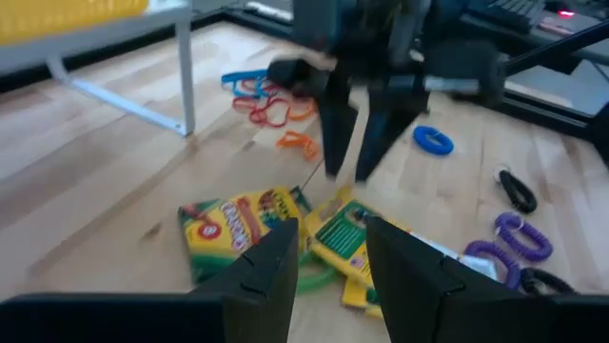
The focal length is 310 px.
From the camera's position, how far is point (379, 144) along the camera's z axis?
23.5 centimetres

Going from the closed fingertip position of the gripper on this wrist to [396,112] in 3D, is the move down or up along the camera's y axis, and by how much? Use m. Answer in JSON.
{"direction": "up", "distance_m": 0.066}

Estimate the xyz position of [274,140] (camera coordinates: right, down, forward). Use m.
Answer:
(-0.039, -0.040, 0.368)

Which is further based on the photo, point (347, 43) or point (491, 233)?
point (491, 233)

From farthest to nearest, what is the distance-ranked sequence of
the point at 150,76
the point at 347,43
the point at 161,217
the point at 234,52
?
the point at 234,52 > the point at 150,76 > the point at 161,217 > the point at 347,43

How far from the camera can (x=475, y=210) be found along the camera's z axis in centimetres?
33.3

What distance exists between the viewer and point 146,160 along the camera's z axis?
31.0cm

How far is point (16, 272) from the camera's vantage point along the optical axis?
0.211 metres

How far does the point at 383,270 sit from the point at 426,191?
0.278 m

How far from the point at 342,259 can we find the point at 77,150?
0.922ft

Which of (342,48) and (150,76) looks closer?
(342,48)

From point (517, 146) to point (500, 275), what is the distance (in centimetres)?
26.4

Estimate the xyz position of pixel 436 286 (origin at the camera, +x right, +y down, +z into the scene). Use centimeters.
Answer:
(2.6, 2.3, 6.2)

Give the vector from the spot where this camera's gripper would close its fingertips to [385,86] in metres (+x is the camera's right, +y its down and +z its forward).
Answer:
(0.045, -0.081, 0.108)

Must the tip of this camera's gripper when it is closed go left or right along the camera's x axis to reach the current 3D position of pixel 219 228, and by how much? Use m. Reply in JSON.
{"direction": "left", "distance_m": 0.081}

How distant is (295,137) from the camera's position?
37.6 centimetres

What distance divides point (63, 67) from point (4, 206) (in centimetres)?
23.6

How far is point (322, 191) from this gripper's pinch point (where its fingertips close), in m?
0.208

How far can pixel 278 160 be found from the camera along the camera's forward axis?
342 millimetres

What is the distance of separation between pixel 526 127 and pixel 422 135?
227 mm

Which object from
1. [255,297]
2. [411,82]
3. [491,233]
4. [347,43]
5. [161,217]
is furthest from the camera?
[491,233]

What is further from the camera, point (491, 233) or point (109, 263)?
point (491, 233)

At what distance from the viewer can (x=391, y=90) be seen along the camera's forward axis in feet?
0.702

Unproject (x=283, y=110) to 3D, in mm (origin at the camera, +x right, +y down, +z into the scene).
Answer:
(-33, -86, 420)

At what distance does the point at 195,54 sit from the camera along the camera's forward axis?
50.9 centimetres

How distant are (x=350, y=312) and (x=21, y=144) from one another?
1.138 ft

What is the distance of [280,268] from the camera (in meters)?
0.069
